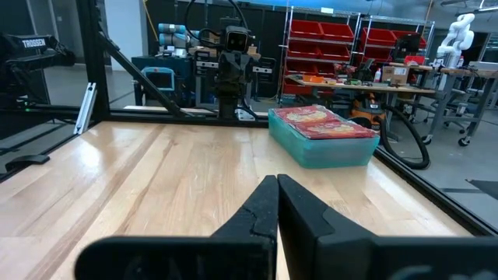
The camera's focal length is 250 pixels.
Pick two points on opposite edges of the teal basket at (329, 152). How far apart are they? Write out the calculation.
Actual size ≈ 25.3 cm
Edges: (270, 134), (369, 158)
Size in pixels = √((369 - 270)² + (158 - 134)²) = 102 px
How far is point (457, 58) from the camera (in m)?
3.363
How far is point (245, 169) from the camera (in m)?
0.506
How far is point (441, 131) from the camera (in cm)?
391.6
